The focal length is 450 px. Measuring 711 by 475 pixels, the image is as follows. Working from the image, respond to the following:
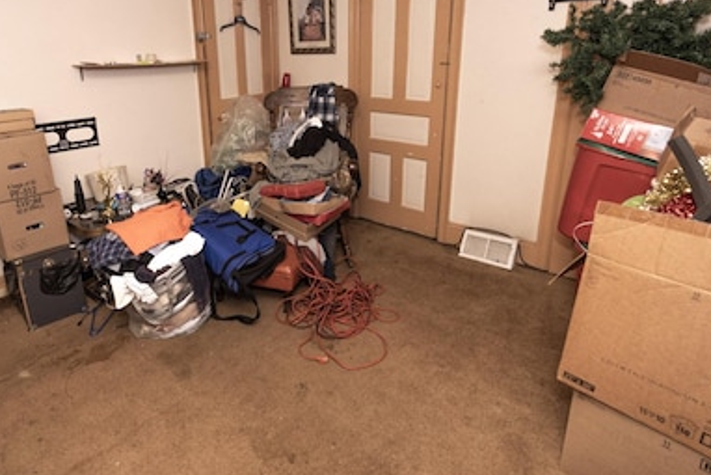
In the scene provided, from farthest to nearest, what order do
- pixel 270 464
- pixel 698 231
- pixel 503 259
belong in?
1. pixel 503 259
2. pixel 270 464
3. pixel 698 231

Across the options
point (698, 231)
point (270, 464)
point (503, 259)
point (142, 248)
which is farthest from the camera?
point (503, 259)

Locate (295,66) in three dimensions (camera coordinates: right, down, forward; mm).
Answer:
(-538, -1473, 3623)

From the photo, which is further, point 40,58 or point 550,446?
point 40,58

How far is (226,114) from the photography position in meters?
3.37

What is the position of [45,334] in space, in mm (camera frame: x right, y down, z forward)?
(-1649, 505, 2237)

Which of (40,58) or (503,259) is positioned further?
(503,259)

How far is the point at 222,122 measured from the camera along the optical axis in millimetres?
3363

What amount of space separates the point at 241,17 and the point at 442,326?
2688 mm

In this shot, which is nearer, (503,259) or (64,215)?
(64,215)

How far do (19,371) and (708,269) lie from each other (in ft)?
8.50

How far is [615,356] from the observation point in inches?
58.2

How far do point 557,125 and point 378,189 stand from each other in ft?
4.45

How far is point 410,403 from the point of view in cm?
201

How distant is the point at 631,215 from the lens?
1.33m

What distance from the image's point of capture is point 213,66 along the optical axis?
3225mm

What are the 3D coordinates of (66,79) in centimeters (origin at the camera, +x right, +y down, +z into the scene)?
(-180, -98, 243)

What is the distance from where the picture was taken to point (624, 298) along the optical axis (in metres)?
1.41

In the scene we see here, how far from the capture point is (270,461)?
1.70 m

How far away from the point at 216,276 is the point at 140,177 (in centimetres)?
118

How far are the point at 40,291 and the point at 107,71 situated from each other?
4.71 feet

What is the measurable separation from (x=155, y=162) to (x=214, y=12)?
124cm

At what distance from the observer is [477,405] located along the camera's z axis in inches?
80.1
